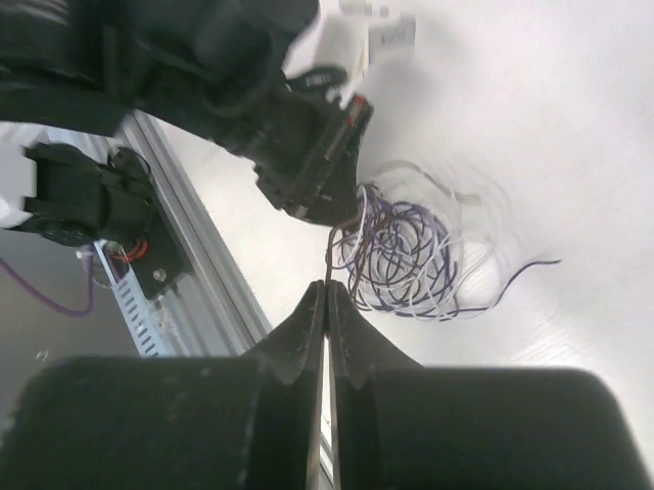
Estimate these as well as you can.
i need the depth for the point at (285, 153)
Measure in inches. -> 11 in.
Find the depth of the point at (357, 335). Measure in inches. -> 4 in.
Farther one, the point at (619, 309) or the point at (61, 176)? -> The point at (61, 176).
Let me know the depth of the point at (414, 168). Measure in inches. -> 14 in.
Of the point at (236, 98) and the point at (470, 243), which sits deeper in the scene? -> The point at (470, 243).
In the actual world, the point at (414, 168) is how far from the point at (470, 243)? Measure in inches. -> 3 in.
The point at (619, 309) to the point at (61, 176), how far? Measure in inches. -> 19 in.
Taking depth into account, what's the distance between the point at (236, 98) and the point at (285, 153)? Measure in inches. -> 2 in.
